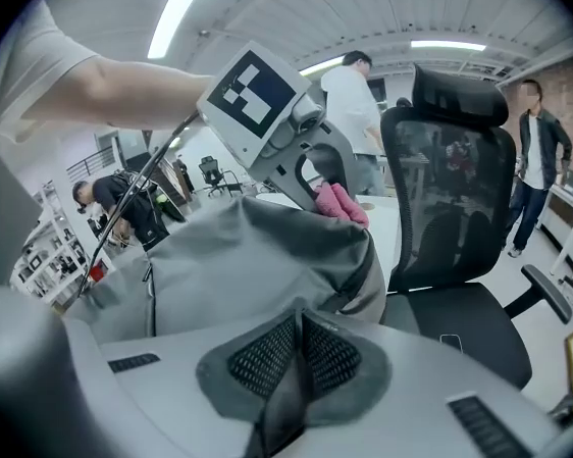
1. Tell me how far into the scene the point at (221, 180) sits, measured from the camera. Round it. Write numbers in words.
Thirteen feet
2. How far is the point at (403, 108) away from the point at (221, 180)? Round it. Write numbers in words.
Fifteen feet
3. distance from camera to the point at (175, 167)? Round it. Write numbers in words.
Fourteen feet
4. Who's closer to the camera, the point at (176, 146) or the point at (407, 118)?
The point at (407, 118)
5. Which one is farther, camera-wise: the point at (326, 187) or the point at (187, 132)?
The point at (187, 132)
6. Calculate the distance from the point at (407, 118) to the point at (175, 167). Round it. Write numbers in words.
Nineteen feet
